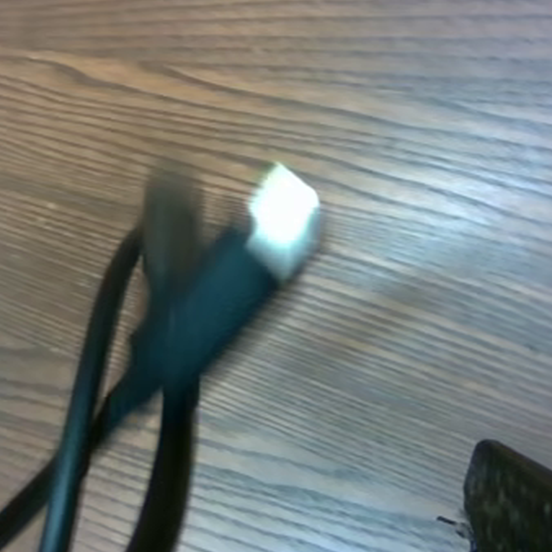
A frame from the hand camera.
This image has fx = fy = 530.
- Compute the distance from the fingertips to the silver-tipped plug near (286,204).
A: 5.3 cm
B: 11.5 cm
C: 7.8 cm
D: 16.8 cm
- D
